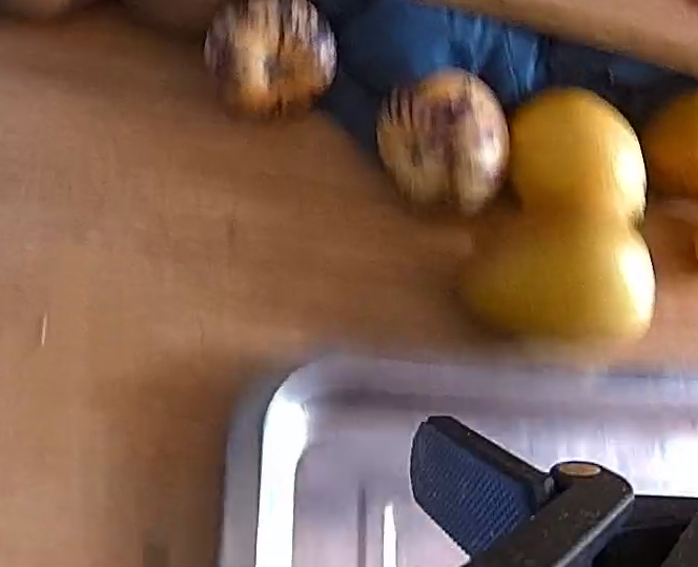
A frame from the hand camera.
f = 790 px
What's the spatial distance between the point at (678, 209) and the point at (272, 325) (millimeters)? -> 226 mm
So how far away from us is the point at (336, 548) in this picture (millimeters)? -> Close to 248 mm.
Kindly provide the distance between the point at (609, 220) and the point at (227, 477). In millimeters, please. -> 176 mm or so.
Am I right that the point at (227, 477) is closer to the camera than the point at (272, 325), or not? True or false? -> True
Estimate the camera's range to the point at (164, 432). In millimeters, please. -> 254 mm or so.
